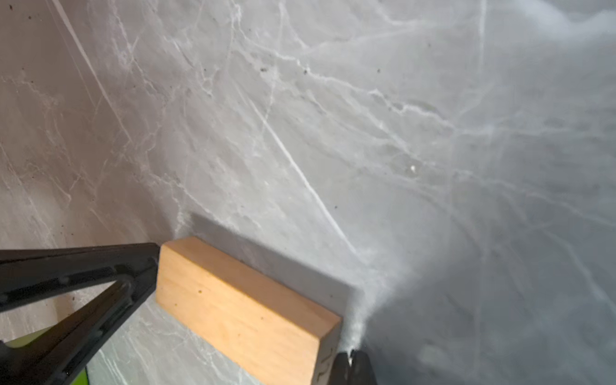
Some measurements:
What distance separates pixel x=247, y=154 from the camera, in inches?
4.8
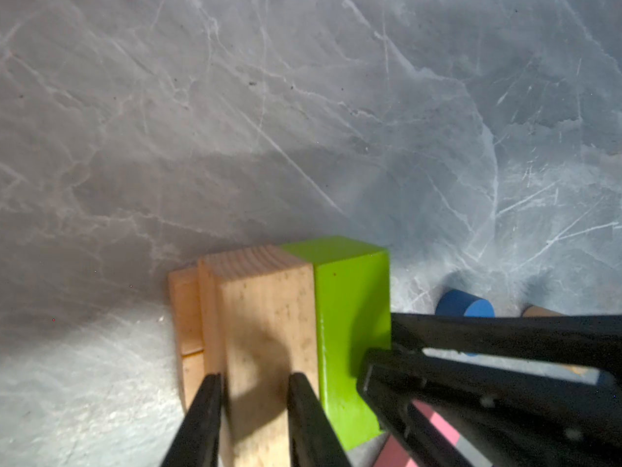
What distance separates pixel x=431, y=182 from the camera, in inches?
7.5
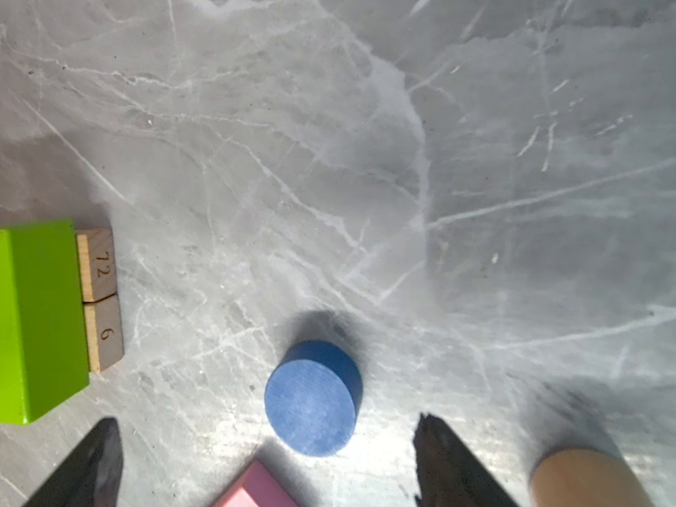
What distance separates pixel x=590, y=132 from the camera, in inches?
5.2
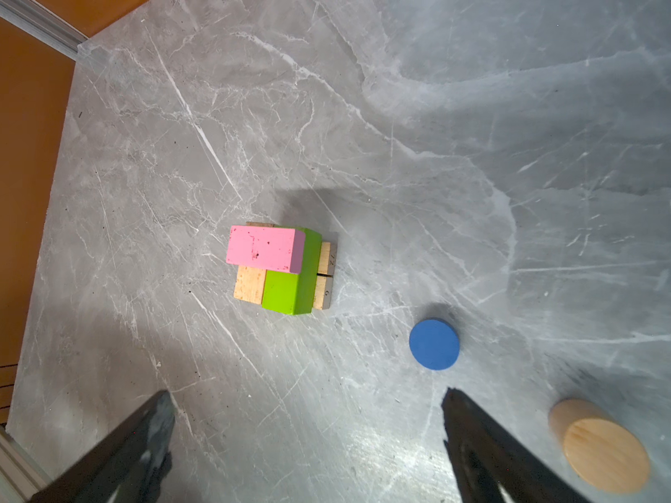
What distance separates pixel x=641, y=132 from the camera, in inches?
6.9
